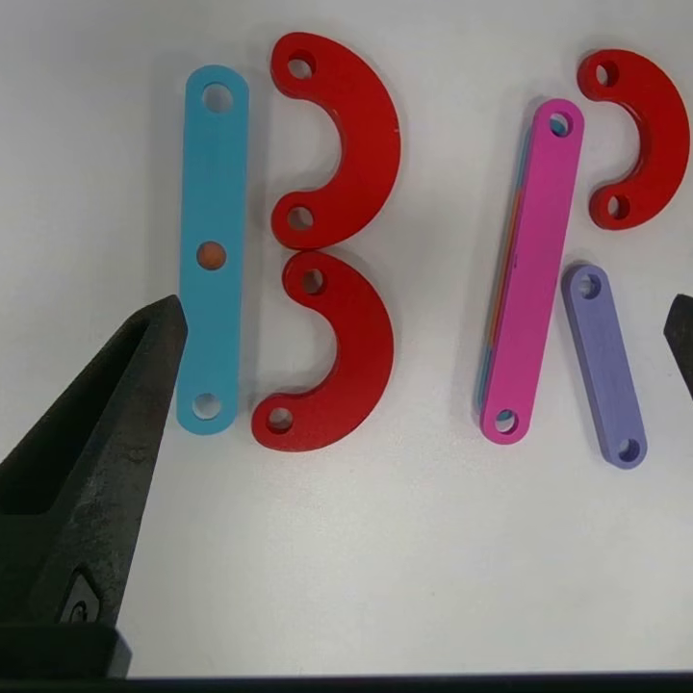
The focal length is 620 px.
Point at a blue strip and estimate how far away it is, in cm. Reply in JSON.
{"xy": [216, 128], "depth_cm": 19.9}
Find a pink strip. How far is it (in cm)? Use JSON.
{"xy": [549, 179], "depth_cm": 23.1}
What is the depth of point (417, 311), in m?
0.235
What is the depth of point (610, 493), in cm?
26.5
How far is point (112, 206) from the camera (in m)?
0.206
